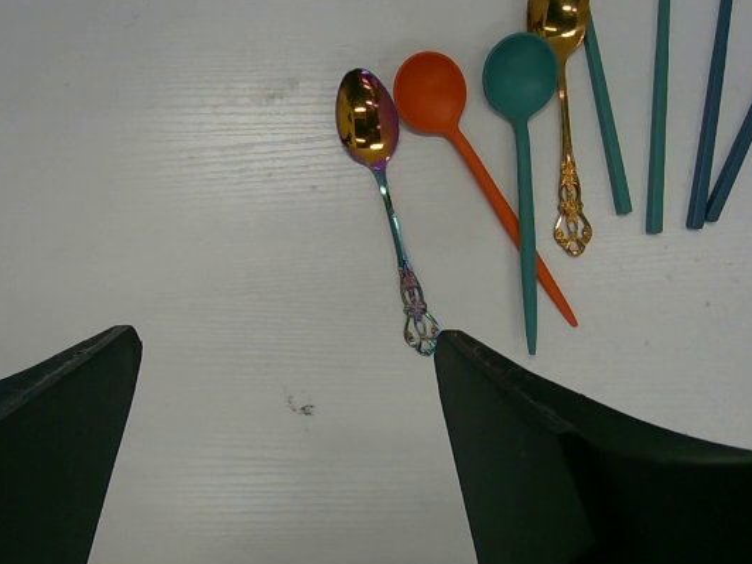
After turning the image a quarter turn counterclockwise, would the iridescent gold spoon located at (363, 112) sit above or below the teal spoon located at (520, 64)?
below
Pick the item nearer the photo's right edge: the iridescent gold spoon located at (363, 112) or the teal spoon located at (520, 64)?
the teal spoon
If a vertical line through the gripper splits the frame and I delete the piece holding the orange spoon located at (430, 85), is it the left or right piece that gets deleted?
right
